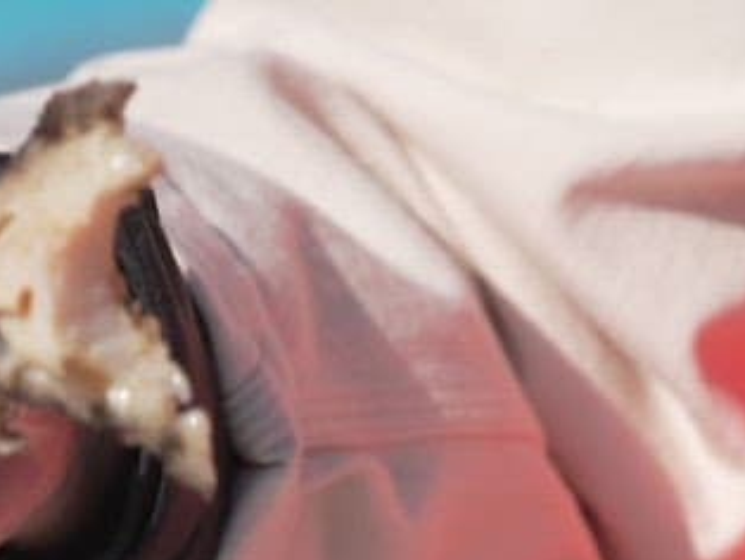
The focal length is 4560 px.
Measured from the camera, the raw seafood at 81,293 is 1.17 m away.
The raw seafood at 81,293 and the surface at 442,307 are 0.29 m apart.
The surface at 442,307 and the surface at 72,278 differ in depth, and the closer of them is the surface at 72,278.
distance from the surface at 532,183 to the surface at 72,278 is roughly 0.31 m
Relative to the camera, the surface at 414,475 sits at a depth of 1.43 m.
